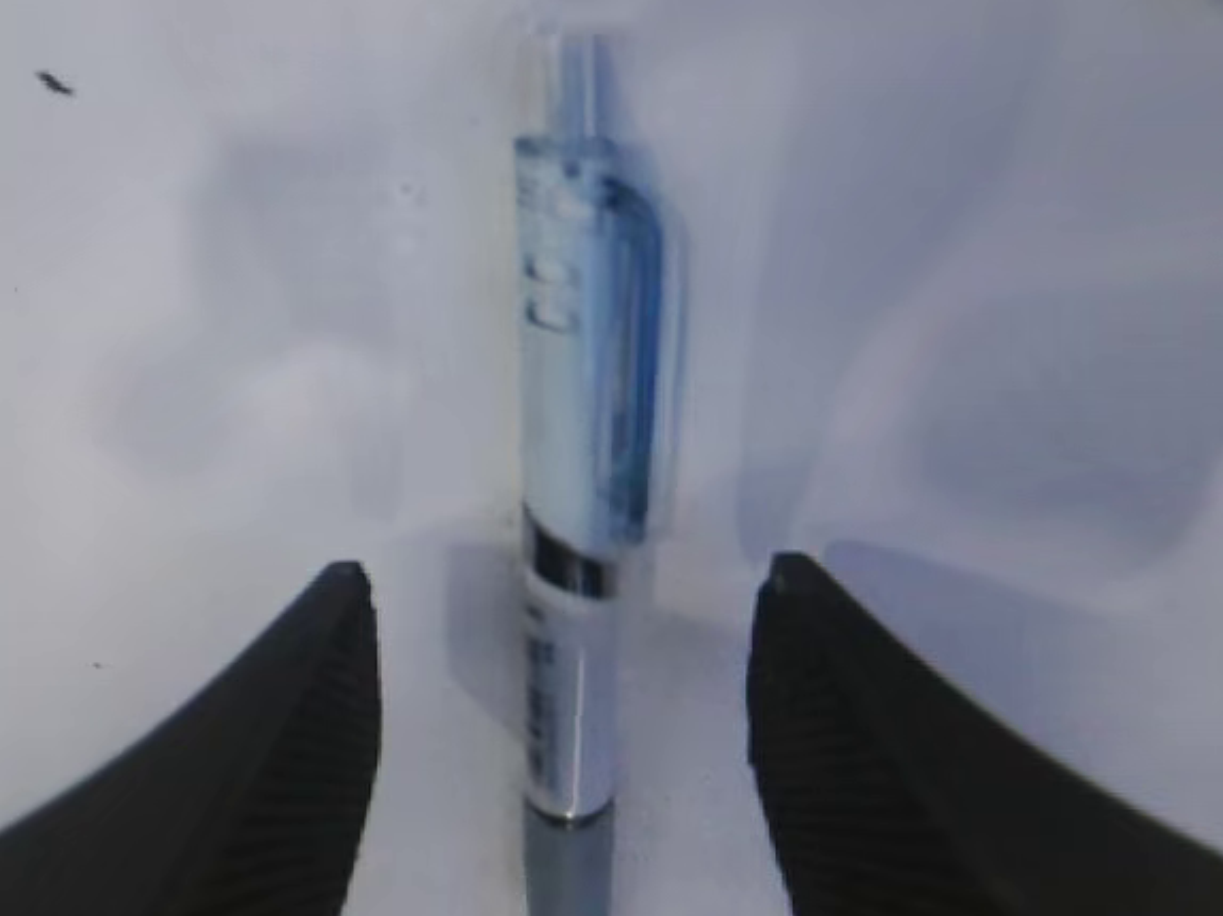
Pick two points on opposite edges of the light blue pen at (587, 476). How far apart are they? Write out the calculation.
Actual size: about 1.5 cm
Opposite edges: (522, 477), (648, 476)
Size in pixels = sqrt((648 - 522)^2 + (477 - 476)^2) = 126 px
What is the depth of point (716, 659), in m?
0.135
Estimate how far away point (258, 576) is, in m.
0.138
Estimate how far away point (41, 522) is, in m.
0.139
